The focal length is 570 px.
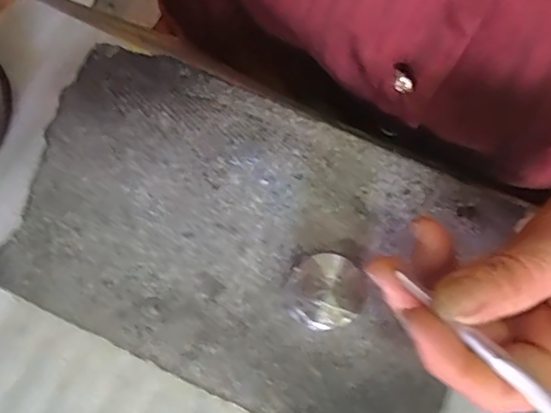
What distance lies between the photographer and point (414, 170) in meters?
0.304

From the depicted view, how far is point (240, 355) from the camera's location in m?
0.271

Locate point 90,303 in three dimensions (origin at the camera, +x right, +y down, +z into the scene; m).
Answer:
(-0.090, 0.047, 0.275)

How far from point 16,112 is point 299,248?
7.85 inches

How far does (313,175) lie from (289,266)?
50mm

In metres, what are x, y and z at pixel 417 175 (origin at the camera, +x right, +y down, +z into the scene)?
(0.074, -0.016, 0.303)

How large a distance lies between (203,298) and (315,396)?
70mm

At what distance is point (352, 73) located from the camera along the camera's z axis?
29.6 cm

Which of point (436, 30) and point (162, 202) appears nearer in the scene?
point (436, 30)

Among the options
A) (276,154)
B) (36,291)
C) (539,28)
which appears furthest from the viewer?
(276,154)

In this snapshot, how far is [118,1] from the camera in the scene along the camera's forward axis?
1077 mm

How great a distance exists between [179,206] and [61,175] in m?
0.064

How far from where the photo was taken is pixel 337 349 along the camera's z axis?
27.3 centimetres

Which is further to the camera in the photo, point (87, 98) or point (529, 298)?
point (87, 98)

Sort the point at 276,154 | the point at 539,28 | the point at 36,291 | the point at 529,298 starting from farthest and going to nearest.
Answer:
the point at 276,154 > the point at 36,291 > the point at 539,28 > the point at 529,298

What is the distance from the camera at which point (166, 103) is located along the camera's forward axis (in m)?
0.307

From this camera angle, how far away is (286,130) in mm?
307

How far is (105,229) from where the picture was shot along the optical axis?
0.939 ft

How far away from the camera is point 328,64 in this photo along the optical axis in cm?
29.9

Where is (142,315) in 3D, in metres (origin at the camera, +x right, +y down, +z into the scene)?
(-0.065, 0.053, 0.275)

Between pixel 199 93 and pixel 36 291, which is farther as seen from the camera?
pixel 199 93

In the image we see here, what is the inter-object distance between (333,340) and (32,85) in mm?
244

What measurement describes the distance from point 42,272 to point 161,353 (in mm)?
71
